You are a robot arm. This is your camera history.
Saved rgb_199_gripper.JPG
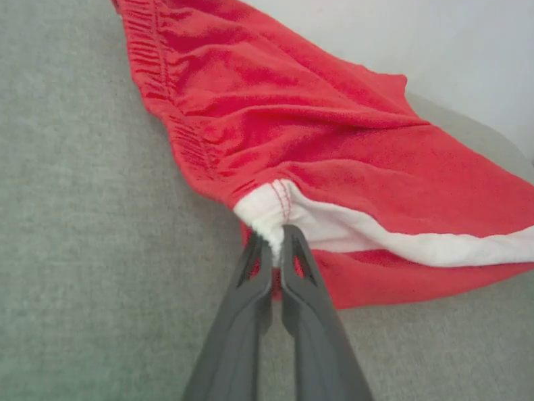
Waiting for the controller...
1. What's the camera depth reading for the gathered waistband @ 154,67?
about 0.165 m
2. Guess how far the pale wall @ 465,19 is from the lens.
about 0.476 m
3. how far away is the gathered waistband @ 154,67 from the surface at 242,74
about 0.048 m
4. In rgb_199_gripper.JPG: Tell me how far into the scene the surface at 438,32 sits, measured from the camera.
about 0.490 m
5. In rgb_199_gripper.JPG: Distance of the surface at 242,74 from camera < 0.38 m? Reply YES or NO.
YES
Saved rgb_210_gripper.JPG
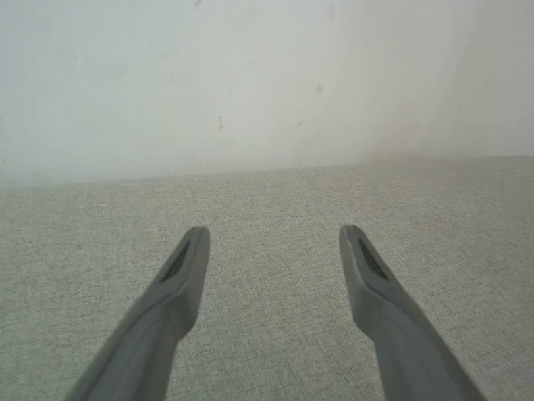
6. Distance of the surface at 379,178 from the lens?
about 0.325 m
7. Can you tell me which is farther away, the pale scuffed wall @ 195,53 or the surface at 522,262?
the pale scuffed wall @ 195,53
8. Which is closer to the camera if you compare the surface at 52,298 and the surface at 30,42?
the surface at 52,298
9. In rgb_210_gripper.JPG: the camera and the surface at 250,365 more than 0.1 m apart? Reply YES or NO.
YES
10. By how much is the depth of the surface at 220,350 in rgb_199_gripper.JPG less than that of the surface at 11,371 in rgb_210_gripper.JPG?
0.092 m
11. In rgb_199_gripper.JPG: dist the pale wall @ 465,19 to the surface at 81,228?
about 0.588 m
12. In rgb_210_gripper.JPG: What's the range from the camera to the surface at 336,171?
about 0.330 m
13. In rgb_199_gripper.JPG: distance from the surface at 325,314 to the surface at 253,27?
about 0.201 m
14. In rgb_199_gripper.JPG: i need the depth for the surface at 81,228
about 0.122 m
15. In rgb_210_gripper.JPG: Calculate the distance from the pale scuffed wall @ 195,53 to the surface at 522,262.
about 0.354 m
